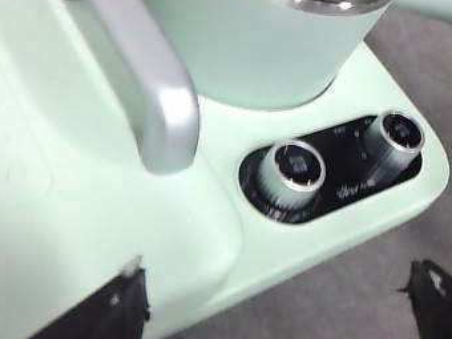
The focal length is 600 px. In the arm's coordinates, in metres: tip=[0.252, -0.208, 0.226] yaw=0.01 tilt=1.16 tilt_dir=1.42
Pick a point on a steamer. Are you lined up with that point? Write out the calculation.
Steamer: pixel (233, 17)
Where the gripper would land if lowered straight down: below the image
Error right in the image ≈ -0.002 m
Error up in the image ≈ 0.184 m
Image right, in the arm's axes = (cos(yaw), sin(yaw)) = (cos(0.01), sin(0.01)) = (1.000, 0.010)
Image up, in the arm's axes = (-sin(yaw), cos(yaw)) = (-0.010, 1.000)
Move = error right × image right + error up × image up = -0.002 × (1.000, 0.010) + 0.184 × (-0.010, 1.000) = (-0.004, 0.184) m
New position = tip + move = (0.252, -0.208) + (-0.004, 0.184) = (0.248, -0.024) m
Distance to move = √((-0.004)² + 0.184²) = 0.184 m
Lined up (within 0.02 m)? 0.184 ≥ 0.02, so no
